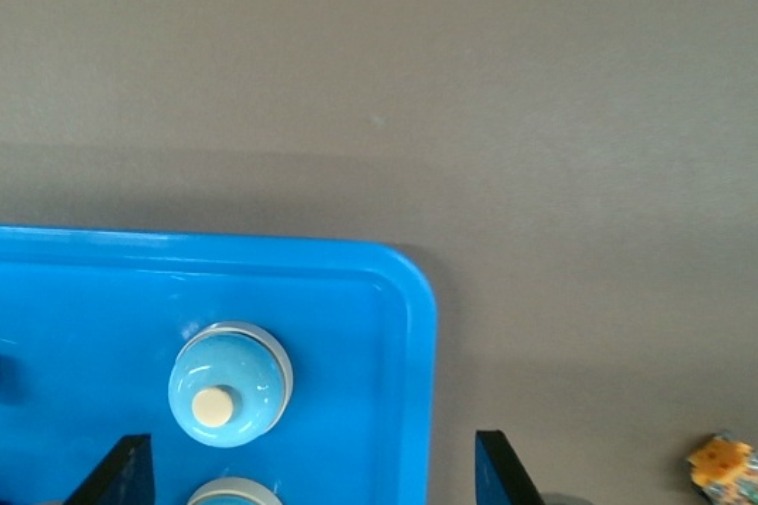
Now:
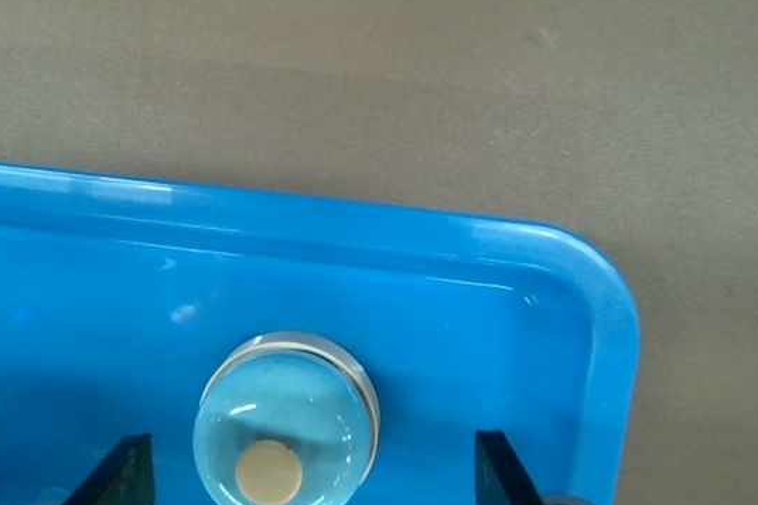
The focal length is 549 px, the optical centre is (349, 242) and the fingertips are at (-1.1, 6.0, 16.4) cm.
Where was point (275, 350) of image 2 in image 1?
[219, 333]
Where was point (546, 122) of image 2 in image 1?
[380, 175]
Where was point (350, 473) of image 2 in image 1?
[267, 406]
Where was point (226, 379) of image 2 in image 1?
[187, 353]
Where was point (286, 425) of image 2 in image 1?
[224, 378]
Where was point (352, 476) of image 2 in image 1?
[269, 408]
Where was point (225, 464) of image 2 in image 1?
[186, 403]
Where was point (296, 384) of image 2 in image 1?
[230, 352]
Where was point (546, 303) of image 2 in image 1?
[385, 292]
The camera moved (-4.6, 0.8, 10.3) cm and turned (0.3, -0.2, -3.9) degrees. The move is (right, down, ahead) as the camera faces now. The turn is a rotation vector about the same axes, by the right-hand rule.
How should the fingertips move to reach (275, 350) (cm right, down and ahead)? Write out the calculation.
Same point in image 1: (219, 333)
Lens distortion: small
With the camera's turn undone = (219, 333) rotated by (-0.3, 0.2, 3.9) degrees = (215, 327)
Shift in x = 215 - 275 = -60 px
Pixels from centre = 215 - 349 = -134 px
Depth = (focal length * move right - pixels from centre * move ahead) / shift = (549 * (-4.6) - (-134) * 10.3) / (-60) = (-2525.4 - (-1380.2)) / (-60) = -1145.2 / (-60) = 19.1 cm
Right of the camera = (x - centre x) * depth / focal length = (275 - 349) * 19.1 / 549 = -2.6 cm
Down from the camera = (y - centre y) * depth / focal length = (350 - 242) * 19.1 / 549 = 3.8 cm
Offset = (right, down, depth) - fingertips = (-2.6, 3.8, 19.1) - (-1.1, 6.0, 16.4) = (-1.5, -2.2, 2.7) cm
Would closing now pinch that exact spot? no
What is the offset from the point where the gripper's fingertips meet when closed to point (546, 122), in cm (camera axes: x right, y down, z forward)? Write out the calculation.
Same point in image 1: (380, 175)
Lens distortion: small
With the camera's turn undone = (380, 175) rotated by (-0.3, 0.2, 3.9) degrees = (386, 180)
Shift in x = 386 - 546 = -160 px
Pixels from centre = 386 - 349 = 37 px
Depth = (focal length * move right - pixels from centre * move ahead) / shift = (549 * (-4.6) - 37 * 10.3) / (-160) = (-2525.4 - 381.1) / (-160) = -2906.5 / (-160) = 18.2 cm
Right of the camera = (x - centre x) * depth / focal length = (546 - 349) * 18.2 / 549 = 6.5 cm
Down from the camera = (y - centre y) * depth / focal length = (122 - 242) * 18.2 / 549 = -4.0 cm
Offset = (right, down, depth) - fingertips = (6.5, -4.0, 18.2) - (-1.1, 6.0, 16.4) = (7.6, -10.0, 1.8) cm
Would closing now pinch that exact spot? no
